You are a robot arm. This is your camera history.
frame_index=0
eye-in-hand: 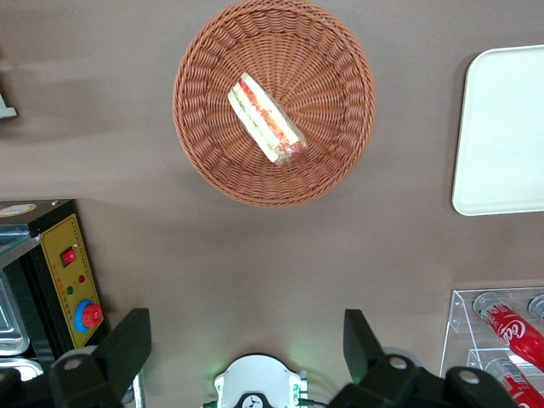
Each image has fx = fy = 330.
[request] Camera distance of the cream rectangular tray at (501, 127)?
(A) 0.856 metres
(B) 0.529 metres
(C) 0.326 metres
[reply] B
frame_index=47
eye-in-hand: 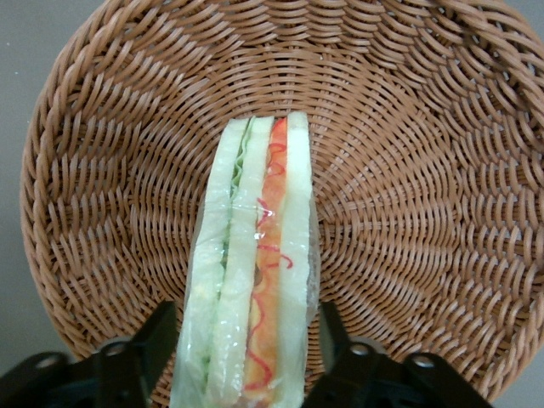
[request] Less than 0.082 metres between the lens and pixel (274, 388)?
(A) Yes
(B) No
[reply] B
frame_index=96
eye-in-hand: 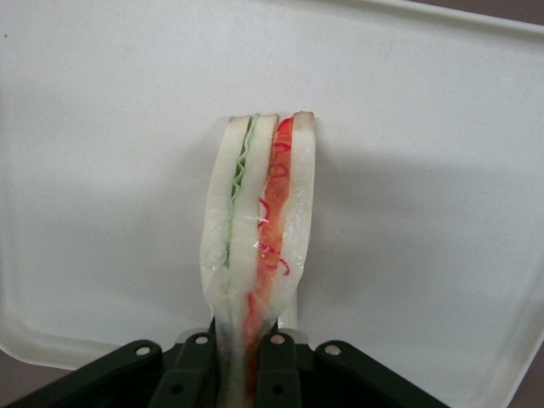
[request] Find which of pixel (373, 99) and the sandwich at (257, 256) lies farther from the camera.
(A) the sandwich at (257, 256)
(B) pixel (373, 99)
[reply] B
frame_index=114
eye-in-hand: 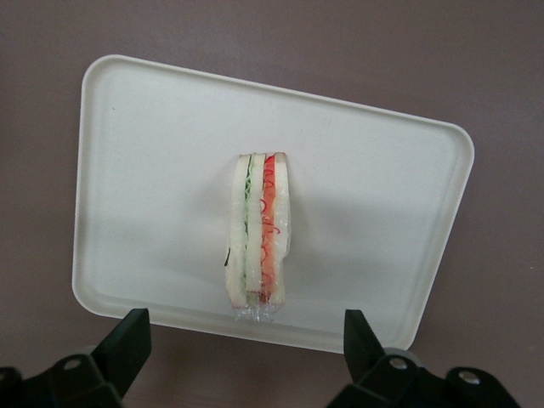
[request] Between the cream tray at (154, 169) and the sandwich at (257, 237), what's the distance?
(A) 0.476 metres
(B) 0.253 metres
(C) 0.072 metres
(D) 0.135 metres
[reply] D
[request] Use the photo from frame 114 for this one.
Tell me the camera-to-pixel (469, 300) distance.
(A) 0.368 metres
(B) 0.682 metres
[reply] A
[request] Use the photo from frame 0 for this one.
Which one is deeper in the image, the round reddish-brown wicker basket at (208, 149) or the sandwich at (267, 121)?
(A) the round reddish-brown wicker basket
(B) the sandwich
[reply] A
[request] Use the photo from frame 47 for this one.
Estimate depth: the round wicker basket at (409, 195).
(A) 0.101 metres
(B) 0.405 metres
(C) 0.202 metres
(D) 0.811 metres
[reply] C
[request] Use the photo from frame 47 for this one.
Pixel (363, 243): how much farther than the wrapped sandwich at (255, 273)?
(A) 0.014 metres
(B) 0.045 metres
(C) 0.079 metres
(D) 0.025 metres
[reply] C
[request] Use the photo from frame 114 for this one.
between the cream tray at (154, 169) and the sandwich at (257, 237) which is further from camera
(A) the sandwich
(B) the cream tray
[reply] B
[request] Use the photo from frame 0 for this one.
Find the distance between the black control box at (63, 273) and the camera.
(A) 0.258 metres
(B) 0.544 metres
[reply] B
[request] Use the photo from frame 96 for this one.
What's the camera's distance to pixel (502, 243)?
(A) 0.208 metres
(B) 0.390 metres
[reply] A
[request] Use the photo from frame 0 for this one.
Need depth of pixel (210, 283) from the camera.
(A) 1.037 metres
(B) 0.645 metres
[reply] B
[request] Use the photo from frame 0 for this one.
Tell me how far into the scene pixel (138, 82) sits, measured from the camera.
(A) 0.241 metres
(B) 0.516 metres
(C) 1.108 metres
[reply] B
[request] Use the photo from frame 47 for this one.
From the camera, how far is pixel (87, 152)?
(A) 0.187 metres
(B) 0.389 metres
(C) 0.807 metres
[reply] A
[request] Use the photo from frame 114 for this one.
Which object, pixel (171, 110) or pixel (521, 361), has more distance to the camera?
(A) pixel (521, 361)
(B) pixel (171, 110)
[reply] A
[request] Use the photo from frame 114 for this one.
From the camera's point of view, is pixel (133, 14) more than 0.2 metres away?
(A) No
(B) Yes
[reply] B
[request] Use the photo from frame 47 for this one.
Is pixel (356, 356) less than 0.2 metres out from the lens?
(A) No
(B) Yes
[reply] B
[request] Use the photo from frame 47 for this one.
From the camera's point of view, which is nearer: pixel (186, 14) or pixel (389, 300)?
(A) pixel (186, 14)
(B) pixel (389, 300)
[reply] A
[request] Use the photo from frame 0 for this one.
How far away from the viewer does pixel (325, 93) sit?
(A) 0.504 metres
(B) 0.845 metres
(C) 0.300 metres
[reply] A
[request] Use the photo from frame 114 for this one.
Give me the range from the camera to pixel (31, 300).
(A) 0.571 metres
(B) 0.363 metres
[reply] B
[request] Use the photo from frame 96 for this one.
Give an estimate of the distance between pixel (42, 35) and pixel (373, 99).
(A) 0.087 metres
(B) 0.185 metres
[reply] B
